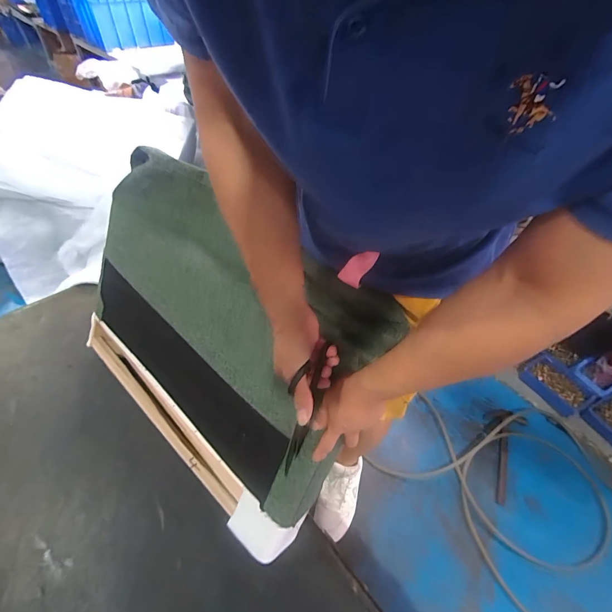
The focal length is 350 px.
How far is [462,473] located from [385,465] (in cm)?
22.9

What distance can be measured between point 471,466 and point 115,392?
1.06m

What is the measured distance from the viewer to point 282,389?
552 millimetres

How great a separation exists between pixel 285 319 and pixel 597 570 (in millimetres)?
1134

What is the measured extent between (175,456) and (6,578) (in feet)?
1.10

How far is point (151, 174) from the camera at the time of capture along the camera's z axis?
0.72 m

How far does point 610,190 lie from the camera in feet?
0.62

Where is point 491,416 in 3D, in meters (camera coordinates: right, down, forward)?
(0.626, 0.371, 1.168)

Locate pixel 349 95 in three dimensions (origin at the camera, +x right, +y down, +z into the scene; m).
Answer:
(0.025, -0.121, 0.200)

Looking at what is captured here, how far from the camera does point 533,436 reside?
113.2 centimetres

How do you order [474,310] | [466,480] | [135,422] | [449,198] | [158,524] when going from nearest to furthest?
[449,198] → [474,310] → [158,524] → [135,422] → [466,480]

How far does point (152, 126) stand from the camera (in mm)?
1984

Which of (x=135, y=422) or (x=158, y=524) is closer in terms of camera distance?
(x=158, y=524)

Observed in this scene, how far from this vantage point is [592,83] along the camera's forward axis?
150 millimetres

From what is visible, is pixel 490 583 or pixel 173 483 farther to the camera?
pixel 490 583

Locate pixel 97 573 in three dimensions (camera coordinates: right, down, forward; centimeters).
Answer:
(-38.7, 49.5, 64.2)

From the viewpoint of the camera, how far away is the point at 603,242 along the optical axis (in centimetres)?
20.5

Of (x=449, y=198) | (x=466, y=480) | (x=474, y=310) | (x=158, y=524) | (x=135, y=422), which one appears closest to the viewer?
(x=449, y=198)

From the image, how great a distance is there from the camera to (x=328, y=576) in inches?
25.99

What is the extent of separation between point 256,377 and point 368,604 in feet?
1.53

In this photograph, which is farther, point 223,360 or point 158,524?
point 158,524

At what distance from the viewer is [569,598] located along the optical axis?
857mm

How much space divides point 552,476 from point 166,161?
1.35 m
